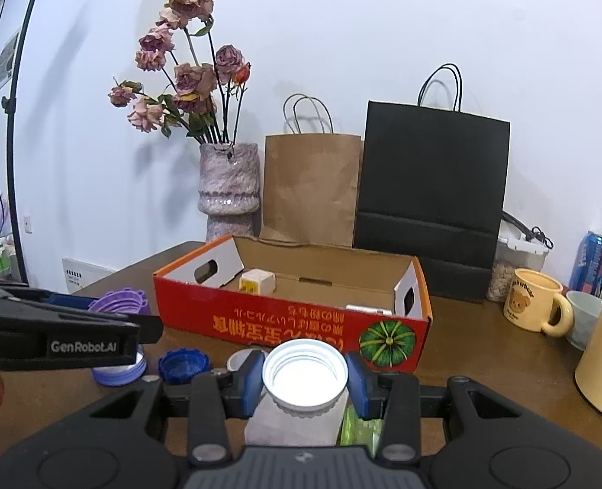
Q1. Distance from camera: which is greater, point x=281, y=59 or point x=362, y=269? Tell me briefly.
A1. Point x=281, y=59, by depth.

Q2. What's the depth to point x=362, y=239? Tell me briefly.
A2. Depth: 58.3 cm.

Q3. Where along the depth axis is point x=259, y=225, counting from the camera? Tell me briefly.
A3. That's 76.7 cm.

Q4. Tell which is farther away: point x=402, y=201 or point x=422, y=314. Tell me briefly.
A4. Point x=402, y=201 lies farther out.

Q5. Estimate the true distance between point x=359, y=8 and point x=362, y=239. Tell me briefly.
A5. About 53.0 cm, straight-line.

Q6. How far is point x=359, y=8 from me, looking through this camera? Tell me briefly.
A6. Approximately 57.1 cm.

